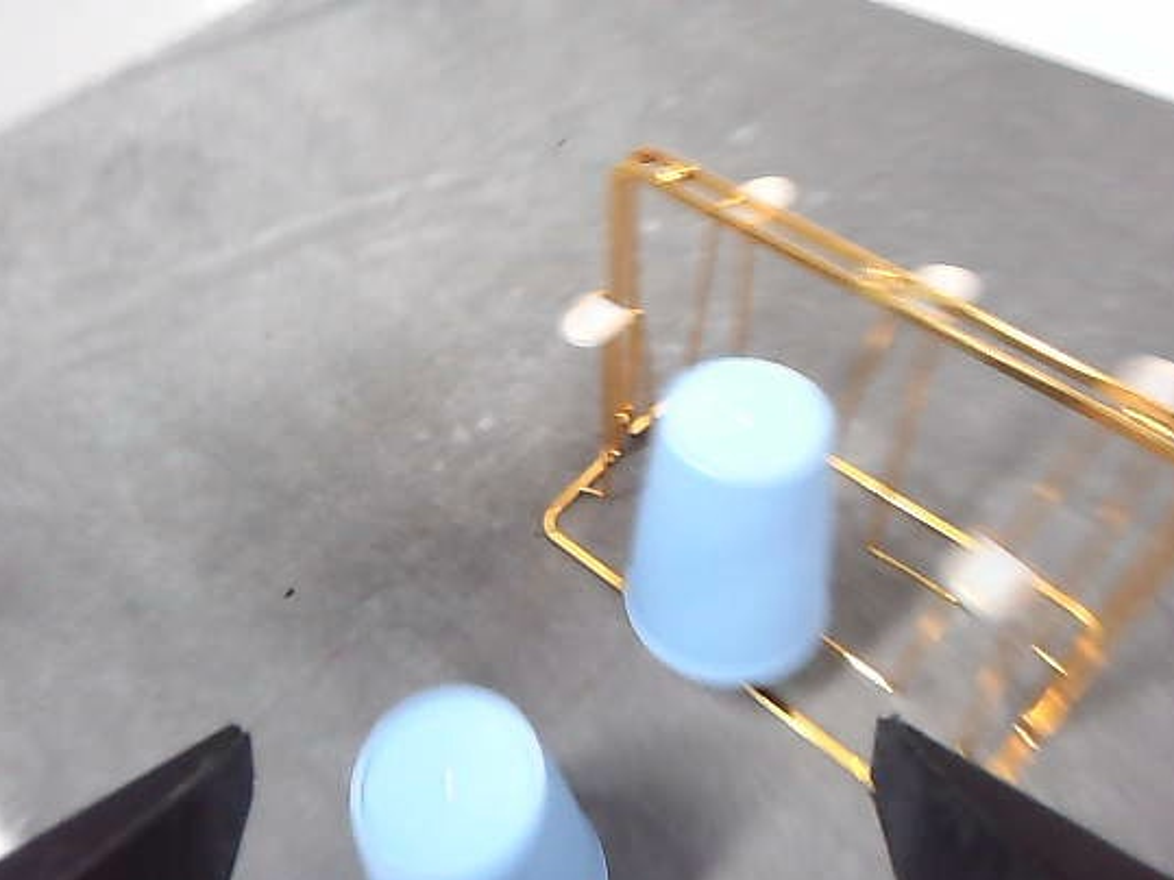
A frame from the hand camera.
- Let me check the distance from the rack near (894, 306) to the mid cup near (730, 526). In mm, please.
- I get 88 mm.
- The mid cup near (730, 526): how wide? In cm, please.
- It's about 7.2 cm across.
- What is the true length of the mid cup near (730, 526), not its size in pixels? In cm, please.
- I'd guess 12.7 cm.
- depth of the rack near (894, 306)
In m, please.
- 0.318 m, roughly.
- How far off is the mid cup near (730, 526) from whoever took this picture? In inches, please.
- Approximately 12.8 in.
